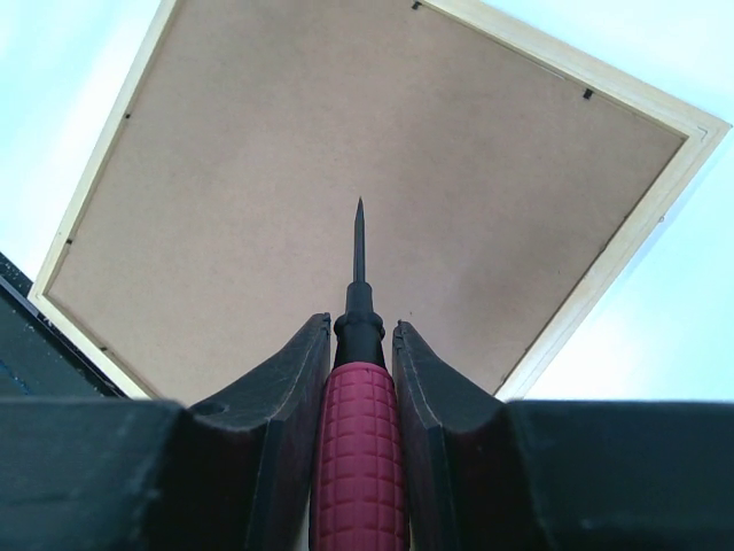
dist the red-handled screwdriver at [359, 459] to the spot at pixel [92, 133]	0.445 metres.
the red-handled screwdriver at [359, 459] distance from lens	0.093 metres.
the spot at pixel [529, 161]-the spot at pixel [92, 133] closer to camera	The spot at pixel [529, 161].
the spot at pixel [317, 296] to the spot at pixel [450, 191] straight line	0.124 metres.
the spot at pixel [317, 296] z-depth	0.339 metres.
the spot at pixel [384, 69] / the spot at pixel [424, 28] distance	0.038 metres.
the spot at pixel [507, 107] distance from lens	0.293 metres.
